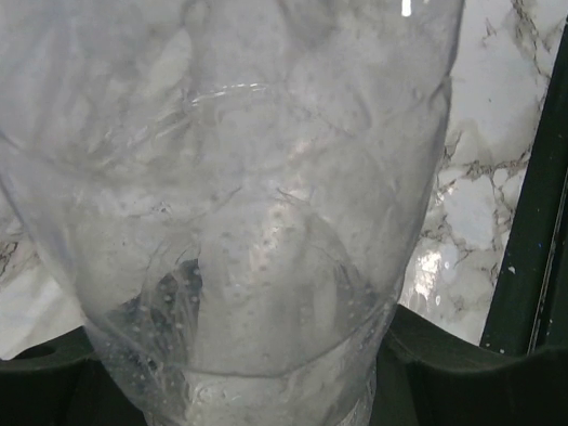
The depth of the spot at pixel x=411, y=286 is 279 mm.
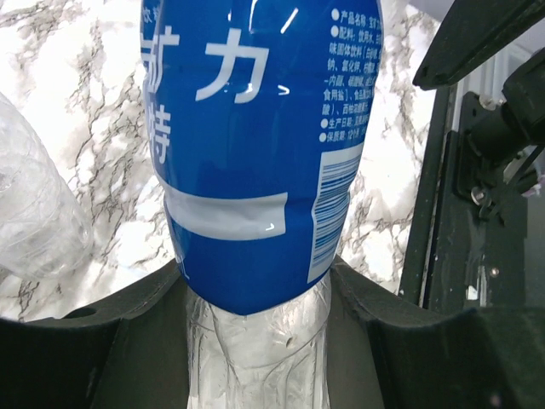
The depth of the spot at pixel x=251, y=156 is 64 mm.
